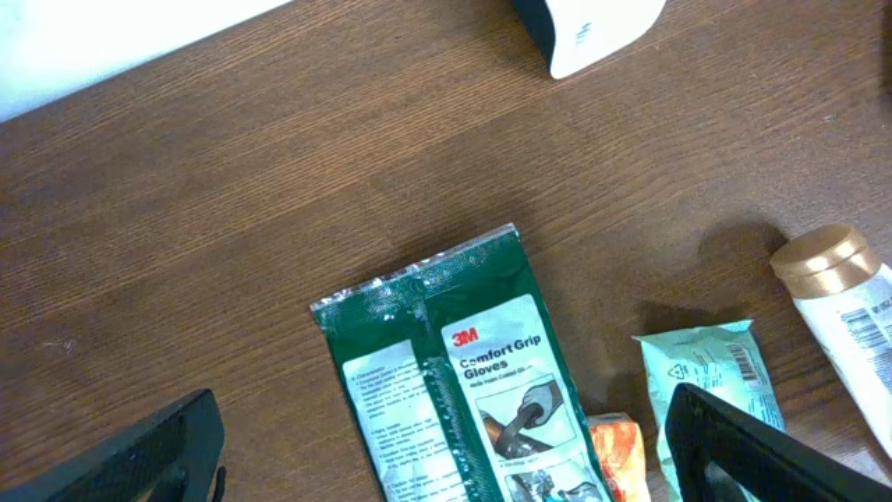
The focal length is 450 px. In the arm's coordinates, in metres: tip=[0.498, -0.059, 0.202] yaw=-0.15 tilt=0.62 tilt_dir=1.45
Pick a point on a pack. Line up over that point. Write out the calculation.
Pack: pixel (463, 398)
Where the gripper would land: (450, 358)
Gap right in the image ~ 0.009 m
Gap up in the image ~ -0.023 m
Image right, in the arm's axes = (cos(yaw), sin(yaw)) = (cos(-0.15), sin(-0.15)) = (0.989, -0.149)
Image up, in the arm's axes = (-sin(yaw), cos(yaw)) = (0.149, 0.989)
Move = gap right * image right + gap up * image up = 0.009 * (0.989, -0.149) + (-0.023) * (0.149, 0.989) = (0.005, -0.024) m
Target = tip + move = (0.498, -0.059) + (0.005, -0.024) = (0.503, -0.083) m
Length of the move = sqrt(0.005**2 + (-0.024)**2) = 0.025 m
Lined up already (within 0.02 m)? 0.025 >= 0.02, so no
